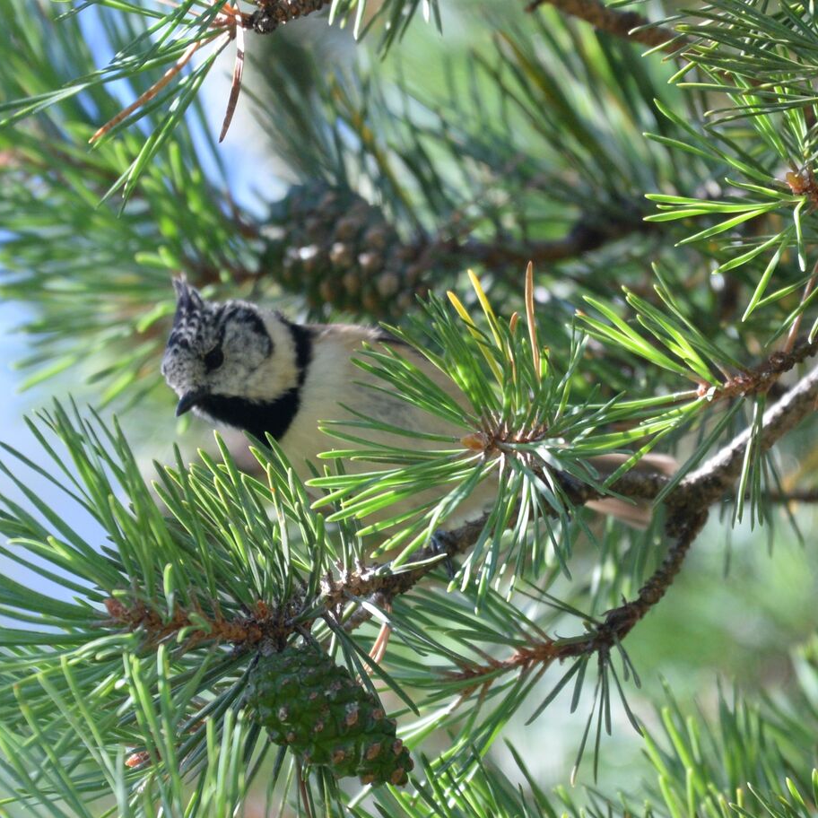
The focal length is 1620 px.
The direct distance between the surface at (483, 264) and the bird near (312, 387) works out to 5.6 cm.
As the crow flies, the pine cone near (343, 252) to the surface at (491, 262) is 3.3 cm.
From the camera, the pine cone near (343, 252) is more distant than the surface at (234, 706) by 10.6 cm.
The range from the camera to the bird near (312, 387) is 38.0 cm.
